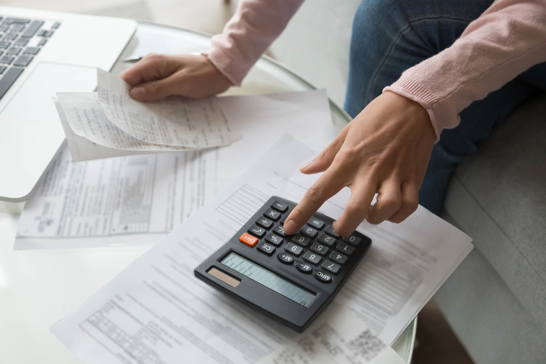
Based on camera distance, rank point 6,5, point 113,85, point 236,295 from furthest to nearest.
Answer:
point 6,5
point 113,85
point 236,295

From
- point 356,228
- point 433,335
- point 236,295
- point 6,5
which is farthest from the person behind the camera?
point 6,5

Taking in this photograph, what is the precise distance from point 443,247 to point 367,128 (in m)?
0.15

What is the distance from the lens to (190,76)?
0.57m

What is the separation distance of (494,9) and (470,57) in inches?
3.4

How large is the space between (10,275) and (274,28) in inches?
19.9

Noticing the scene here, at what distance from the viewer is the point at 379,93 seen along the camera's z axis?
0.65 metres

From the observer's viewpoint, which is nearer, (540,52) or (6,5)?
(540,52)

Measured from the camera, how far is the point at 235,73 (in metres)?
0.61

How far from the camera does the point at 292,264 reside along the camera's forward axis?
0.38 m

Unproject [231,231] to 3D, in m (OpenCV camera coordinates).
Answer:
(-0.04, 0.05, 0.42)

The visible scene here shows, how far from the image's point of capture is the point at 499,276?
0.59 metres

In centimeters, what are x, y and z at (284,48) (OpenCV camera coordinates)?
(4, -42, 121)

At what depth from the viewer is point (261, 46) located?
2.10 feet

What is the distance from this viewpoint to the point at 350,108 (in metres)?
0.75

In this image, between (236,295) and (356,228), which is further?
(356,228)

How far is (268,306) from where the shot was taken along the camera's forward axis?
0.35m

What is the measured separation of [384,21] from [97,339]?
546 millimetres

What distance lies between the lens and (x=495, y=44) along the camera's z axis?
43cm

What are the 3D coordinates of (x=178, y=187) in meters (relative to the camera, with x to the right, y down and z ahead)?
(-0.12, 0.01, 0.49)

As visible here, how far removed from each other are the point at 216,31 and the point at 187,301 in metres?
1.27

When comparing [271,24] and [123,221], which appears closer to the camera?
[123,221]

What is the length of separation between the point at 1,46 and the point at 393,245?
0.67 m
